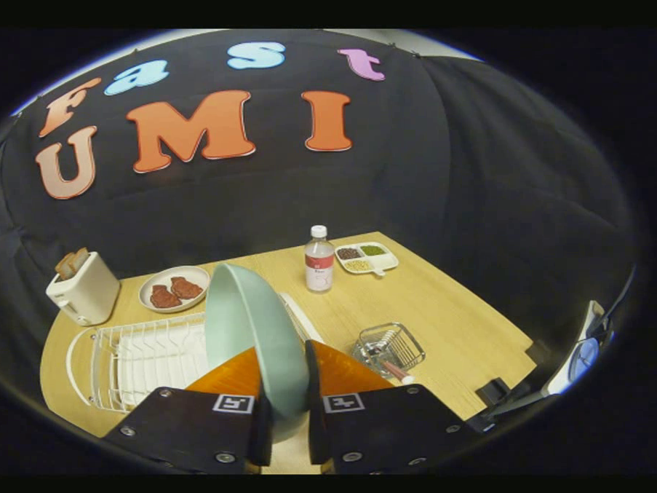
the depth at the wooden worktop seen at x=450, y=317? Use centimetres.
46.6 cm

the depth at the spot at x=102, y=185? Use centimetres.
42.9 cm

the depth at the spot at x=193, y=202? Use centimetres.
59.3 cm

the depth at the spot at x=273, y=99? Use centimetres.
53.2 cm

